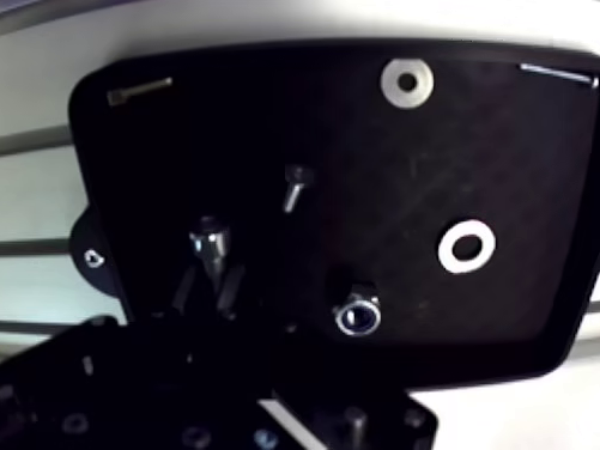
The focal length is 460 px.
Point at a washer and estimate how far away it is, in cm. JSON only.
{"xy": [473, 226], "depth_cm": 16.9}
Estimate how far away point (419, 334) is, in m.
0.201
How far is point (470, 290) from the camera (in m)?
0.187
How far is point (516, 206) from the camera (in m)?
0.166
